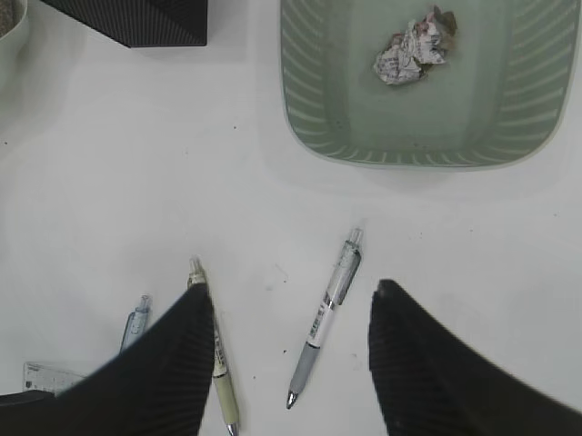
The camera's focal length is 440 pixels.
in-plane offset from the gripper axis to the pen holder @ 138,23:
Left 9.7 cm and up 5.7 cm
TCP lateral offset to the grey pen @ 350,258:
Right 4.9 cm
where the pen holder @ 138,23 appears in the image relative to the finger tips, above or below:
Above
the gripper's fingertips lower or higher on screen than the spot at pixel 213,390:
Higher
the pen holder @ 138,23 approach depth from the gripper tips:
23.1 cm
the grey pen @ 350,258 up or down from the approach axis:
Down
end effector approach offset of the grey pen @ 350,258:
18.5 cm
